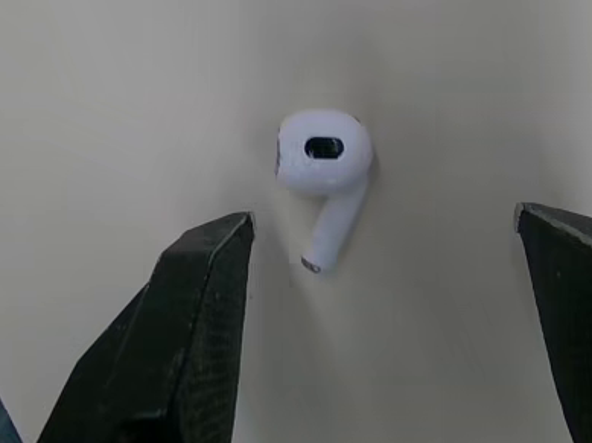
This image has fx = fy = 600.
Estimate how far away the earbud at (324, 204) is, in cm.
11.6
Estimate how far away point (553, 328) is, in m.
0.091
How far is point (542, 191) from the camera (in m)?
0.114
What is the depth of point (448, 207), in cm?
11.2
